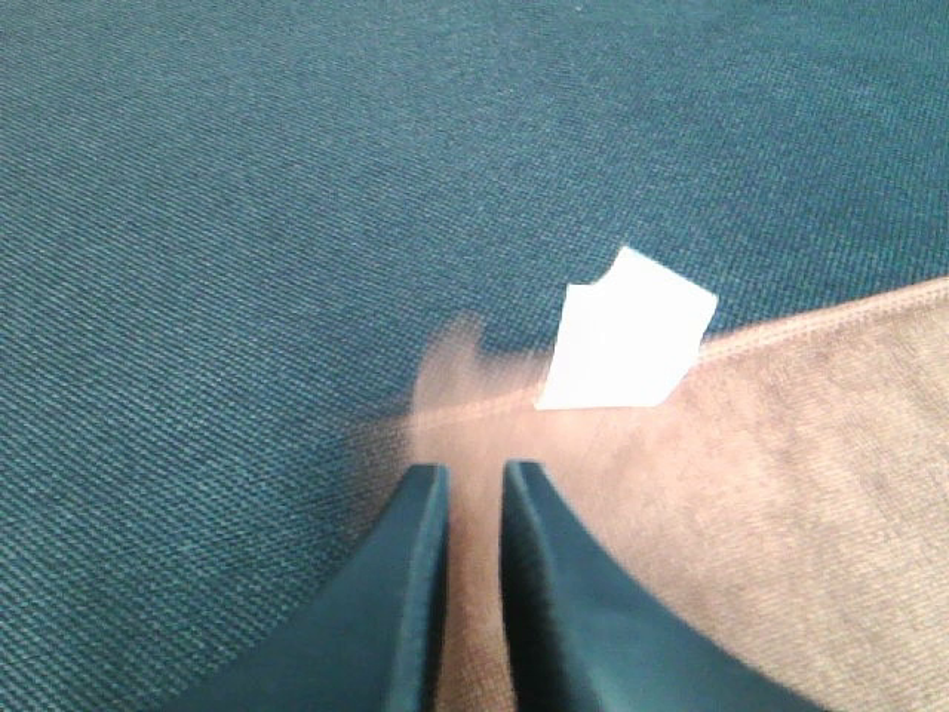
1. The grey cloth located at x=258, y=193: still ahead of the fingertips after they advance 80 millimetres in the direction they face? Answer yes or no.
yes
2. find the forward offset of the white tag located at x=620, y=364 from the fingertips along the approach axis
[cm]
6.7 centimetres
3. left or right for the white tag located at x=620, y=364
right
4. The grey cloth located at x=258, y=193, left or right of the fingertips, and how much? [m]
left: 0.064 metres
